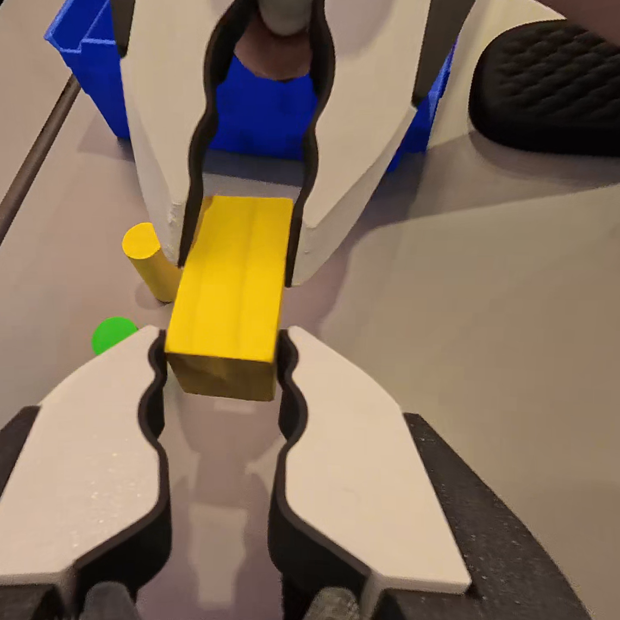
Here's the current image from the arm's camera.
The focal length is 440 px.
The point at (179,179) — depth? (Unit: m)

Looks like 0.121 m.

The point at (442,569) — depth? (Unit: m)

Looks like 0.065 m.

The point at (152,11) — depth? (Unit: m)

Looks like 0.116 m.

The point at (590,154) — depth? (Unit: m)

Looks like 0.393 m.

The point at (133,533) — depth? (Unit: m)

Looks like 0.060 m.

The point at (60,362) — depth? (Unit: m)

Looks like 0.312 m.

